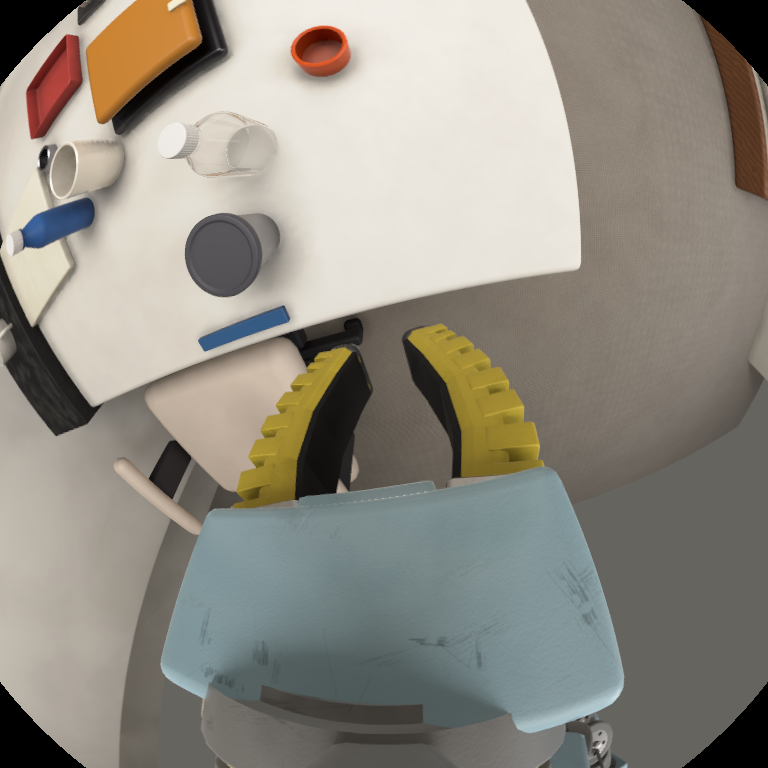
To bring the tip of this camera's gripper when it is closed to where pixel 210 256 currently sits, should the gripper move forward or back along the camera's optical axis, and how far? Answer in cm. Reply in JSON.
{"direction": "forward", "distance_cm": 6.0}

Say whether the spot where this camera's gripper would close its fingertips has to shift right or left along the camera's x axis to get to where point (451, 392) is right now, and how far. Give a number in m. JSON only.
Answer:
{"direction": "right", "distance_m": 0.020}

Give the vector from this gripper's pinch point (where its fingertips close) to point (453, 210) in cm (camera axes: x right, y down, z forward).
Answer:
(6.8, -16.4, 11.1)

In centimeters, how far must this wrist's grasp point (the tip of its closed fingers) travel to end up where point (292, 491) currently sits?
8.1

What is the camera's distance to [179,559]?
1301mm

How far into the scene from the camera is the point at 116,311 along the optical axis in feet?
1.005

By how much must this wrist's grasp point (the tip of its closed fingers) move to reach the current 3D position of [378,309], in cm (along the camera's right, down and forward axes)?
(-2.3, -28.1, 97.6)

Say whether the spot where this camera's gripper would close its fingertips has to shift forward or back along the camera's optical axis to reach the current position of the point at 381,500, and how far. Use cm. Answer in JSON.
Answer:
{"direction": "back", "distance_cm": 8.8}

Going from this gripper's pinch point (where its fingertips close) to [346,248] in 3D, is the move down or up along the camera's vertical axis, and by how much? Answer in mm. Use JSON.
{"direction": "up", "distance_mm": 131}

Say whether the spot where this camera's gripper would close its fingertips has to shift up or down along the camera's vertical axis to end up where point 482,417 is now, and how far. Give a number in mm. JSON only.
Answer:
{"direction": "down", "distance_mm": 18}

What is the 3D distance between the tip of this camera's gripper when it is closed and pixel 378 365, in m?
1.144

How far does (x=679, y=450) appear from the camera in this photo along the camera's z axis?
1.847m

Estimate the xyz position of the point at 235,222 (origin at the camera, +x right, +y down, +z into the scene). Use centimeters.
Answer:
(-11.5, -12.5, 18.3)

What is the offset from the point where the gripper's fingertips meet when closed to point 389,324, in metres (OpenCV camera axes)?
(0.021, -0.230, 1.017)

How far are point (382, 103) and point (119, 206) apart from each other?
0.339 metres

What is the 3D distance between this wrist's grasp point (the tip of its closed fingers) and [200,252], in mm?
196

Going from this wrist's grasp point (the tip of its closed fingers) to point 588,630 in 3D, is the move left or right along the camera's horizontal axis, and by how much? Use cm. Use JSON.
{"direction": "right", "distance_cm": 2.6}

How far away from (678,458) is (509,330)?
295.3cm

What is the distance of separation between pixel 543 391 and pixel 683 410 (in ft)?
5.350

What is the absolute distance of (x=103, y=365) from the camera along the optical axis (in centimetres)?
36.8
